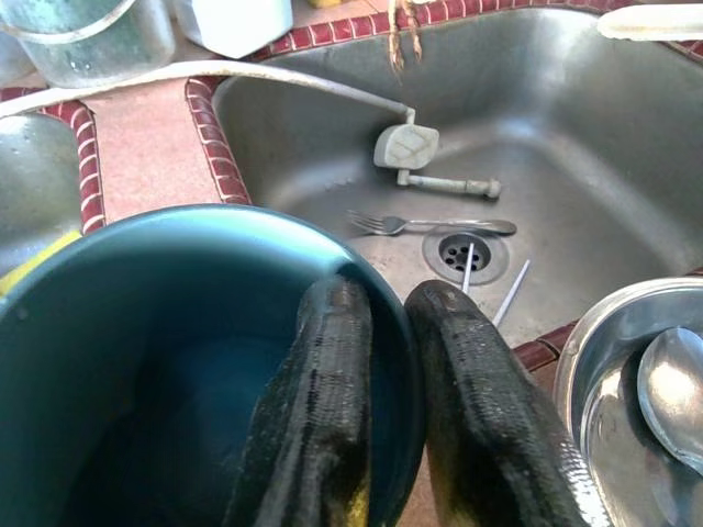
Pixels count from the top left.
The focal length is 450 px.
<question>So how far is the spot at pixel (456, 51) from the fork located at (391, 224), in inches?</question>
<answer>7.6in</answer>
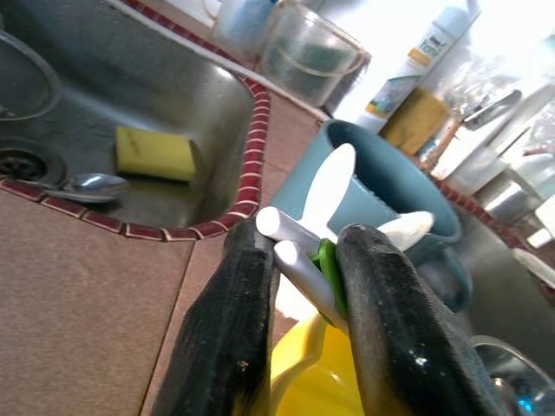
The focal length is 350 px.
<question>So how far is the yellow sponge located at (157, 152) from the spot at pixel (247, 77), in inches?</question>
<answer>6.0in</answer>
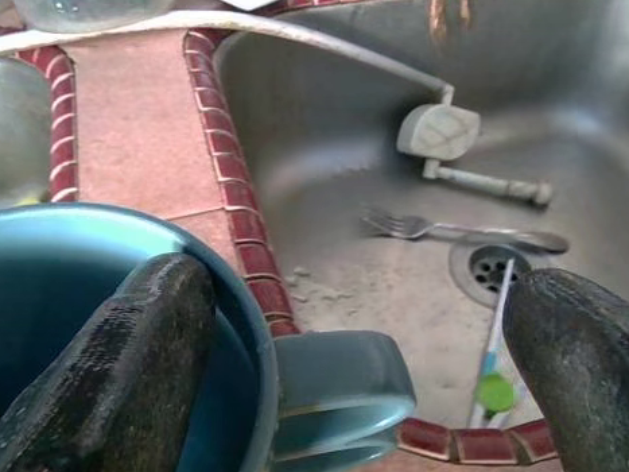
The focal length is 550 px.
<question>So how far is the spot at pixel (622, 348) from the spot at pixel (478, 207), in inches?</question>
<answer>16.4in</answer>
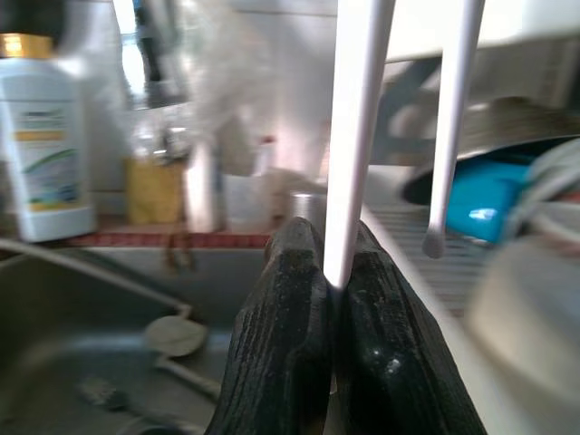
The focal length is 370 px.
<question>So how far is the spot at pixel (165, 333) from the thin white utensil located at (354, 135), in inches?</question>
<answer>19.0in</answer>
